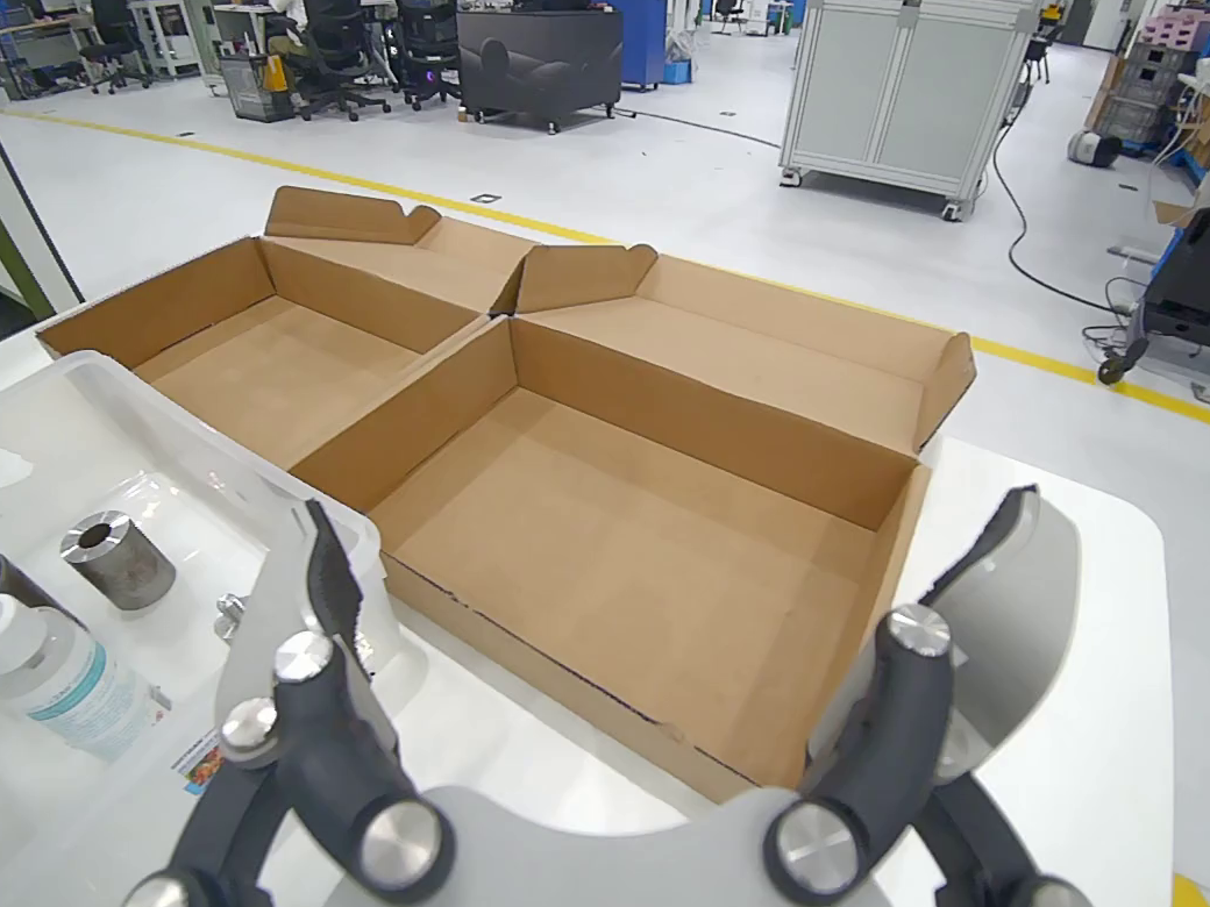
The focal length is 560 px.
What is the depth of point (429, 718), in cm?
28.9
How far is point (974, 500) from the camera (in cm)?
40.9
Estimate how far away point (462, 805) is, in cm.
6.1
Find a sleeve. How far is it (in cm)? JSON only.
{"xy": [119, 559], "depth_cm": 31.0}
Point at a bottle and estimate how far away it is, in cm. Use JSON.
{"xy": [37, 666], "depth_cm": 22.0}
